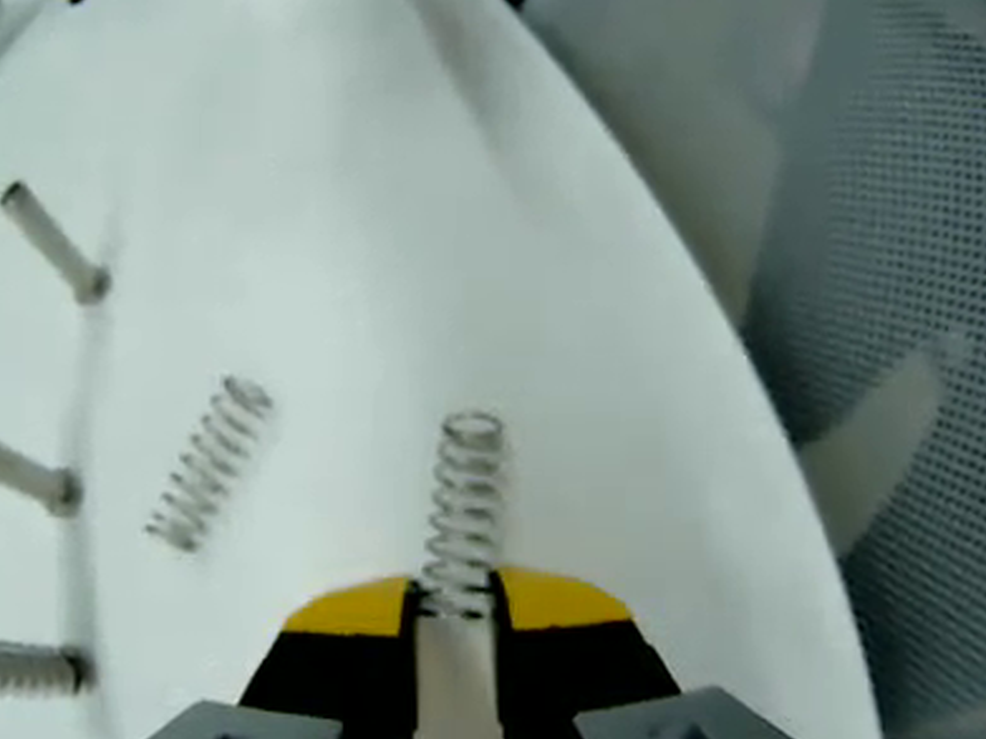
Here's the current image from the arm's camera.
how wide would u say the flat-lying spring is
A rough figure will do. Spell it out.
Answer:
two centimetres
